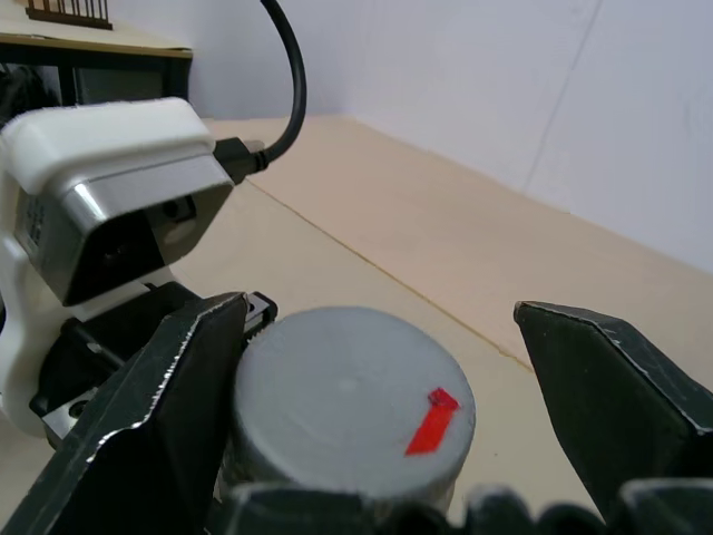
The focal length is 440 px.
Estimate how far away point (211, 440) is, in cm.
6.9
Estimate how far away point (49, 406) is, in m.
0.125
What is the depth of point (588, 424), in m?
0.074
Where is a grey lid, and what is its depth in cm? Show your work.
Pixel: (335, 383)
Edges: (237, 381), (474, 421)
Size in the image = √((474 - 237)² + (421 - 381)²) = 240 px
Real size ≈ 4.4 cm
Depth = focal length · real size / size in the image = 440 · 4.4 / 240 = 8.1 cm
